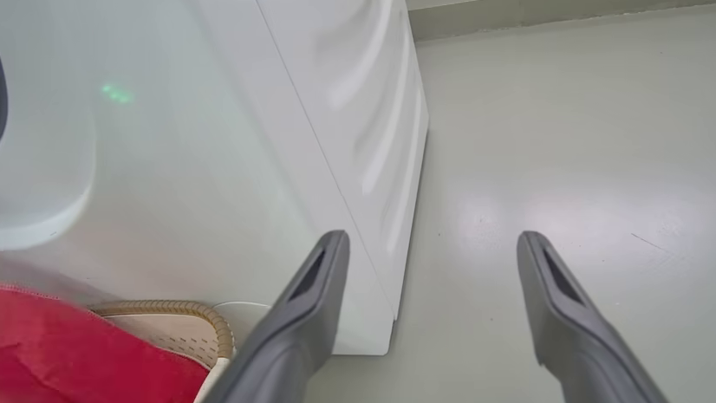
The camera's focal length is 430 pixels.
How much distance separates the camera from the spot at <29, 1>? About 227 mm
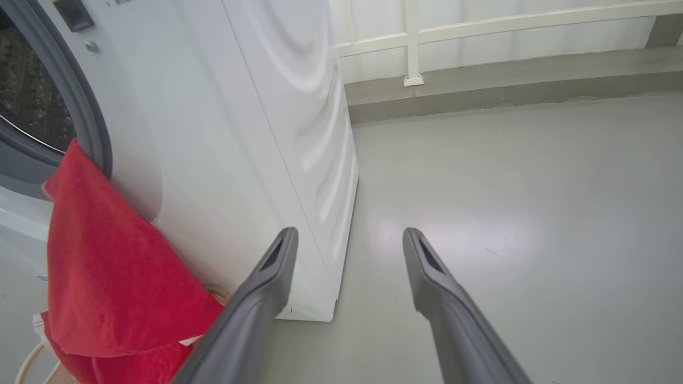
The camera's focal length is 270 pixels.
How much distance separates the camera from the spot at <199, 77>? About 181 mm
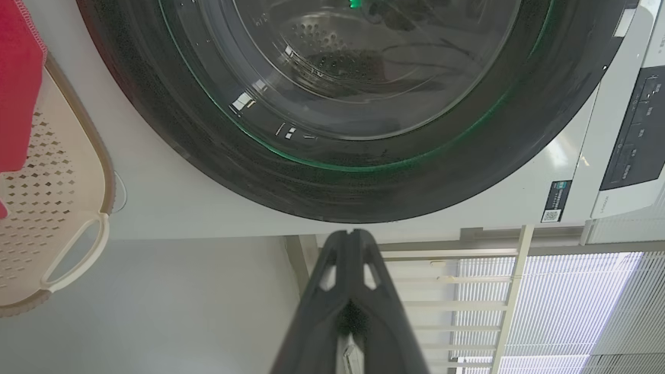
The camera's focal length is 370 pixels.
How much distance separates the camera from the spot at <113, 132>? About 445 mm
